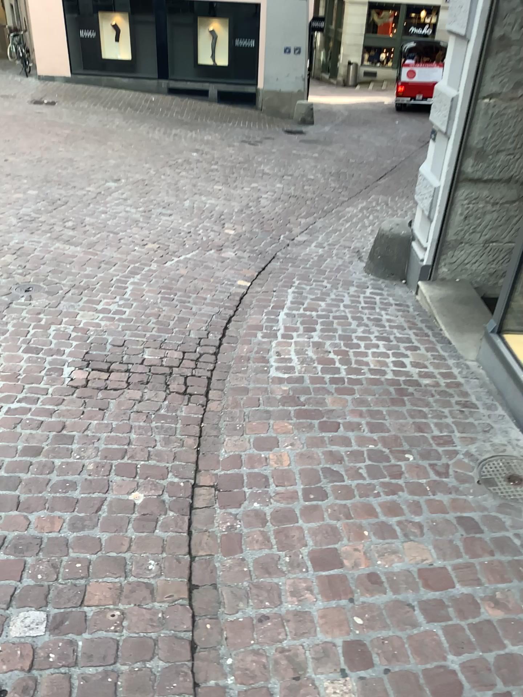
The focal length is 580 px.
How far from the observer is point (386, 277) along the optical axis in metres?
4.44

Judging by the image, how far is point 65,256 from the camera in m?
4.39

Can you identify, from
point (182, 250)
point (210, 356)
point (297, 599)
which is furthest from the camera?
point (182, 250)

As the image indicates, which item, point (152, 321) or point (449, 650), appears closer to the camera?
point (449, 650)

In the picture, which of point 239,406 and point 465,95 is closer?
point 239,406

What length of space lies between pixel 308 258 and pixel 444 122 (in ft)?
5.26

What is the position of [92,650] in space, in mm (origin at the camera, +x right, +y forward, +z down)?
(-450, 1551, 832)

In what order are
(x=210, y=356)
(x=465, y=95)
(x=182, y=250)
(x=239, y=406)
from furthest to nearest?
1. (x=182, y=250)
2. (x=465, y=95)
3. (x=210, y=356)
4. (x=239, y=406)

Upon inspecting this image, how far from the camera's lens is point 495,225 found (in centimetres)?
396

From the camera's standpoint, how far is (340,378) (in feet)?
9.75

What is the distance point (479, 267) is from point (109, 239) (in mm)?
2913

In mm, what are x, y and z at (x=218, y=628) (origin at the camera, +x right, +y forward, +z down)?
(-121, 1641, 818)

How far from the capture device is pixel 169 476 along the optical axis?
223cm

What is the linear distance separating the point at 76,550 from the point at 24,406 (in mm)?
945

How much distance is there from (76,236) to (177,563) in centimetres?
356

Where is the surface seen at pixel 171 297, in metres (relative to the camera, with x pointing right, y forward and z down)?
(-0.60, 3.91, -0.30)

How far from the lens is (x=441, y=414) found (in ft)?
8.80

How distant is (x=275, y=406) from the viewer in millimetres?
2727

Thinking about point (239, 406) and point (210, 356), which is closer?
point (239, 406)

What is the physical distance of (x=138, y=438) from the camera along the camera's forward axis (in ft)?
7.99

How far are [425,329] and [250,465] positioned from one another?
5.70 feet

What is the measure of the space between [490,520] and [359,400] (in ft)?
2.87

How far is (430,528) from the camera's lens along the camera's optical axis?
2.00 meters
